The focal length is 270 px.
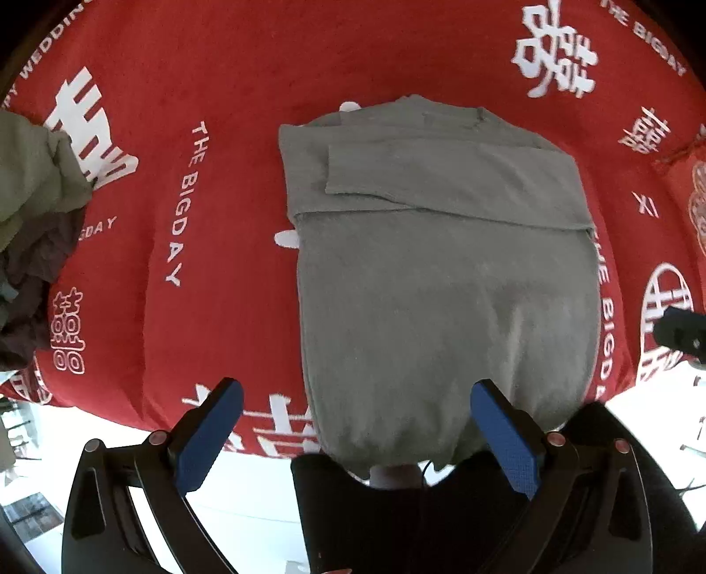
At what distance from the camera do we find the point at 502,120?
1.061ft

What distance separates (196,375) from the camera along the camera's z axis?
0.995 ft

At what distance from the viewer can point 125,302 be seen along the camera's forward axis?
13.06 inches

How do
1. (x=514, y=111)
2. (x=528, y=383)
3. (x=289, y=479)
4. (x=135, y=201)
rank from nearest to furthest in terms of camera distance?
(x=528, y=383) → (x=514, y=111) → (x=135, y=201) → (x=289, y=479)

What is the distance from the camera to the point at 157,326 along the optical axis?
321 millimetres

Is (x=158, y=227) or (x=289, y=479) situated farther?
(x=289, y=479)

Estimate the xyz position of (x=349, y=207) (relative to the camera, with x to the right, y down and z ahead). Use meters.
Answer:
(-0.007, -0.105, 0.296)

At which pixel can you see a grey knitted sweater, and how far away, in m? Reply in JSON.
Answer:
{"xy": [441, 282], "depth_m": 0.282}

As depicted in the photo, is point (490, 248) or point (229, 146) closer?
point (490, 248)

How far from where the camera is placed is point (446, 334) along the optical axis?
272 millimetres

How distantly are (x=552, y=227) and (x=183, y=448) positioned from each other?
413 mm

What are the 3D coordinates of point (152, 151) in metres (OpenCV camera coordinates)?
(-0.394, -0.291, 0.359)

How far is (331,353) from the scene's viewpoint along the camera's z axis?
0.917 feet

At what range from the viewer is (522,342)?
0.883 ft

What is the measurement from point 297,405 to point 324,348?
0.260 feet

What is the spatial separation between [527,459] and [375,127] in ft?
1.266

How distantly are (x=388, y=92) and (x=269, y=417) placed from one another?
0.475 metres

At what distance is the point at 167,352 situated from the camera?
31.3 cm

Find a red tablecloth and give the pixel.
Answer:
(212, 79)
